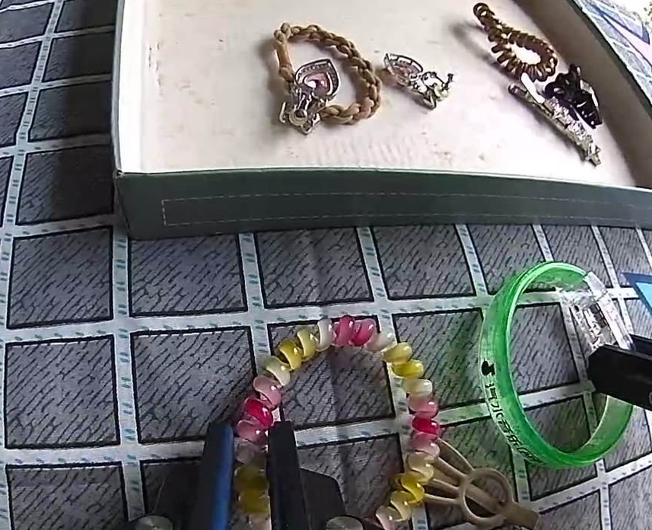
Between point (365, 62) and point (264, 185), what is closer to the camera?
point (264, 185)

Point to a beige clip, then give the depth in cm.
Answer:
(475, 493), 13.6 cm

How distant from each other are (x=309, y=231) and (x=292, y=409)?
0.063 meters

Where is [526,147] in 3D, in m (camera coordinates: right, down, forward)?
(0.101, -0.060, 0.216)

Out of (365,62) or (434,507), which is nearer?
(434,507)

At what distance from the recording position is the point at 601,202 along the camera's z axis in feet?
0.612

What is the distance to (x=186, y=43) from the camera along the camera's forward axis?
0.644 feet

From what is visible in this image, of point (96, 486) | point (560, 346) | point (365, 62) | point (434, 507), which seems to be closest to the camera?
point (96, 486)

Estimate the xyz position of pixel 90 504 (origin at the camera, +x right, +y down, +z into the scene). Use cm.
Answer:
(-6.6, 6.9, 11.0)

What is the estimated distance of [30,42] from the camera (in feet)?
0.605

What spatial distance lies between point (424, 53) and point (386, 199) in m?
0.120

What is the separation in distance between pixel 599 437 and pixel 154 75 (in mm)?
237

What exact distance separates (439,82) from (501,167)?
0.050m

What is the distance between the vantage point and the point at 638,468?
0.525ft

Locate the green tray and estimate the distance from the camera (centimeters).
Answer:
(399, 211), 16.7 centimeters

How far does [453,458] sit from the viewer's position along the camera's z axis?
0.465 ft

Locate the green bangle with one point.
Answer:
[498,390]

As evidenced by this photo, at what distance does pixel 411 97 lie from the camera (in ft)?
0.685

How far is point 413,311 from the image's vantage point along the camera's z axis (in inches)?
6.43

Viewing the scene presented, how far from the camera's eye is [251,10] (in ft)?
0.712
